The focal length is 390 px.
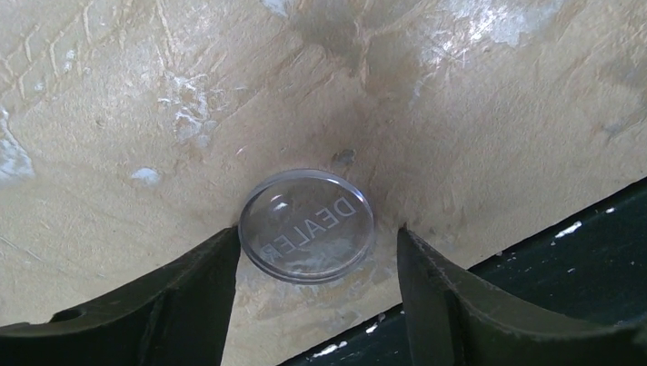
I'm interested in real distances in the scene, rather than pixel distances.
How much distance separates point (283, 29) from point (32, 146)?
0.316 feet

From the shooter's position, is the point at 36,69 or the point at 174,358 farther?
the point at 36,69

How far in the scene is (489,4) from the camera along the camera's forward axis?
108 mm

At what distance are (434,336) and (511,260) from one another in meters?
0.08

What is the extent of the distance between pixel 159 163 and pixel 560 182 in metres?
0.14

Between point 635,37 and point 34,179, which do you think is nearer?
point 635,37

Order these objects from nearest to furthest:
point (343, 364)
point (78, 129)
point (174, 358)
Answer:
point (174, 358) < point (78, 129) < point (343, 364)

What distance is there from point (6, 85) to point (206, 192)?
6.9 centimetres

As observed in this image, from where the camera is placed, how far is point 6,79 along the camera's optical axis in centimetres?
12.4

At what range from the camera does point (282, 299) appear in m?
0.17

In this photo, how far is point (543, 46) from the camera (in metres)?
0.11

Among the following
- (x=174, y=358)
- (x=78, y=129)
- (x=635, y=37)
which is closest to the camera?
(x=174, y=358)

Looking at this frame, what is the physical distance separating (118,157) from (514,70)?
134 millimetres

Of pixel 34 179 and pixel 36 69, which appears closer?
pixel 36 69

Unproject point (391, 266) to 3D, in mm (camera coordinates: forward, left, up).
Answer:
(159, -28, -34)

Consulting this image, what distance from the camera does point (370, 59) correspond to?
0.12 metres

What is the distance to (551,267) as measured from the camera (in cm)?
15.4

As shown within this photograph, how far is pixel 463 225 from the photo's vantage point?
0.485 feet

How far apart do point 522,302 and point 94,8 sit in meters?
0.14

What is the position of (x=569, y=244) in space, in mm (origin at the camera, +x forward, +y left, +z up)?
(148, -96, -24)

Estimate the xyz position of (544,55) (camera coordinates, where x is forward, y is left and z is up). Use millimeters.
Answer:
(115, -68, 39)

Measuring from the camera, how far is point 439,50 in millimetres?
115

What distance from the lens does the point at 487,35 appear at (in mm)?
112
